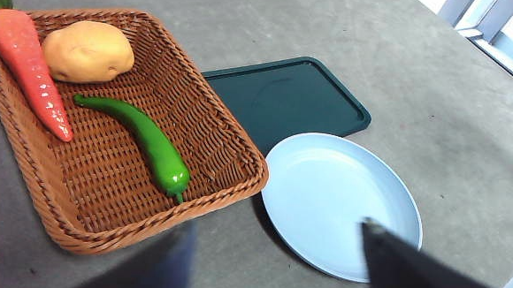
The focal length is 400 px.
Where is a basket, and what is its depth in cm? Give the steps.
Position in the image: (221, 175)
Opposite edges: (15, 154), (203, 78)
Apparent size = √((203 - 15)² + (154 - 78)²) = 203 px
Real size ≈ 20.3 cm
Depth = focal length × real size / apparent size = 400 × 20.3 / 203 = 40.0 cm
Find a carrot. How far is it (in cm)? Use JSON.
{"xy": [29, 66], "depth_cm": 37.4}
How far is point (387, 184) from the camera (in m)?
0.511
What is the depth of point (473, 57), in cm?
91.3
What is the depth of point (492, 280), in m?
0.482
